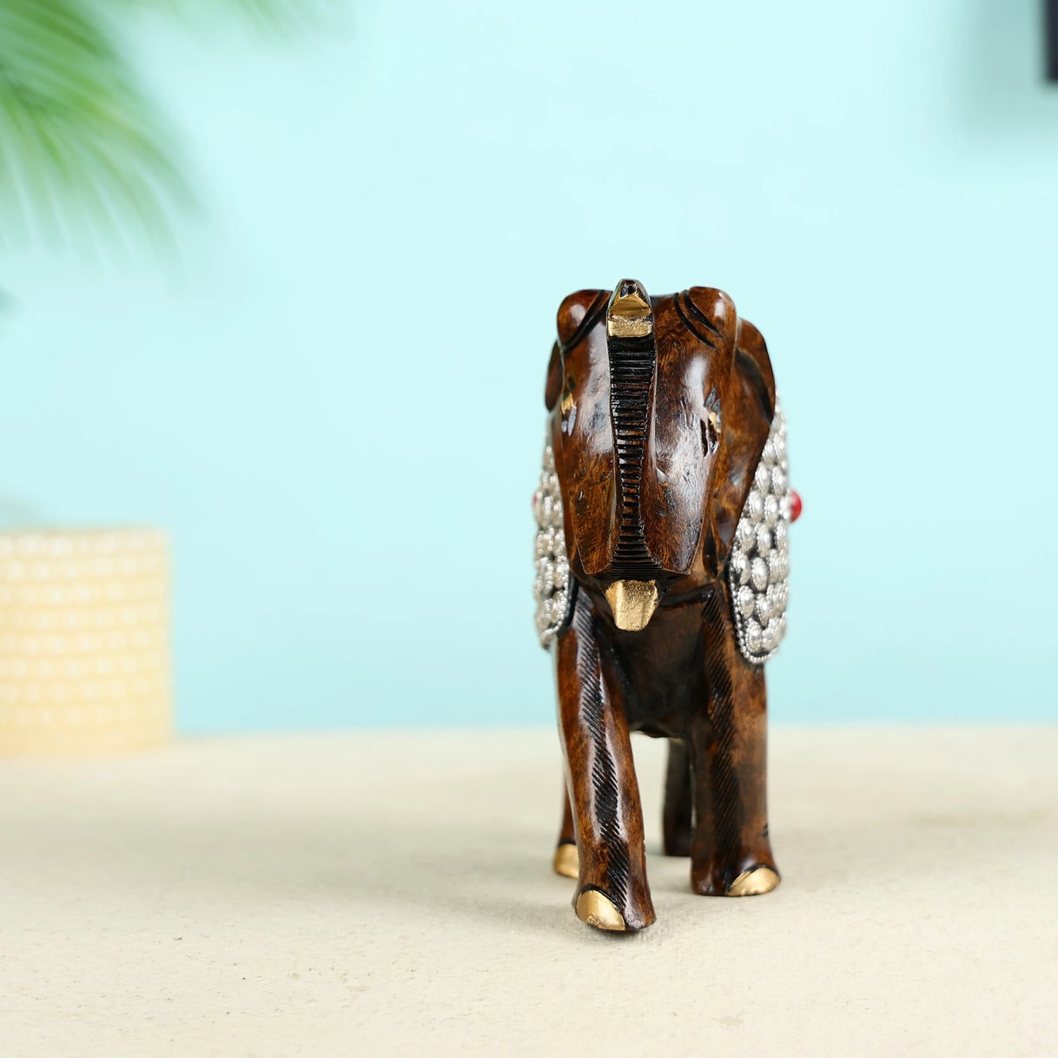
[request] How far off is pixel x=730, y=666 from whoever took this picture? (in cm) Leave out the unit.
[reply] 53.1
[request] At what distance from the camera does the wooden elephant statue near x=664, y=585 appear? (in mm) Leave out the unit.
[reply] 507
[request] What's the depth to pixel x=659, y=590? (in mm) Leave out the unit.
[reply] 508
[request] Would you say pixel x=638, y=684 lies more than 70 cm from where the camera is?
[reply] No.
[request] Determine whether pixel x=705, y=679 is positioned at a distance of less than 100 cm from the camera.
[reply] Yes.
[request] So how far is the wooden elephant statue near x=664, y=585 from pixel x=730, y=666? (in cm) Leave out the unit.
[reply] 3.5
